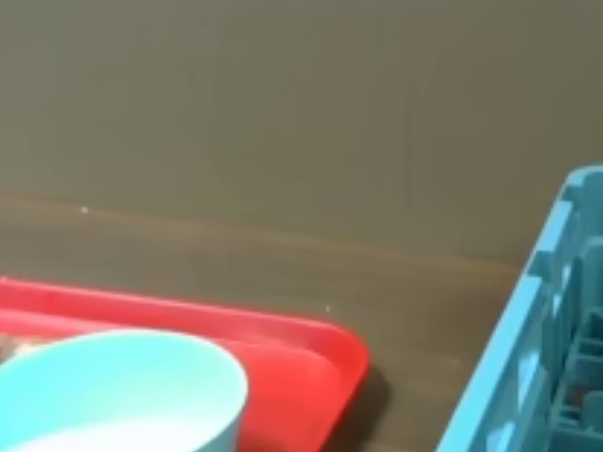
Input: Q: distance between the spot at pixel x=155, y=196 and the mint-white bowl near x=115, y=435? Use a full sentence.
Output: A string stretched from the spot at pixel x=155, y=196 to the mint-white bowl near x=115, y=435 would measure 31.9 cm.
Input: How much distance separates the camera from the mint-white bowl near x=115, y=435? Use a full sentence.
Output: The mint-white bowl near x=115, y=435 appears at a camera distance of 44.4 cm.
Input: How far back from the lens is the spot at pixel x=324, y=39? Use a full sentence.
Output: Seen from the camera, the spot at pixel x=324, y=39 lies at a depth of 63.6 cm.
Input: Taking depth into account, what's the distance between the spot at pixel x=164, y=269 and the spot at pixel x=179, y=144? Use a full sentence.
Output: The direct distance between the spot at pixel x=164, y=269 and the spot at pixel x=179, y=144 works out to 10.6 cm.
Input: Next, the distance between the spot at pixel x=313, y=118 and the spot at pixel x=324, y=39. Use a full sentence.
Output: The actual distance between the spot at pixel x=313, y=118 and the spot at pixel x=324, y=39 is close to 5.6 cm.
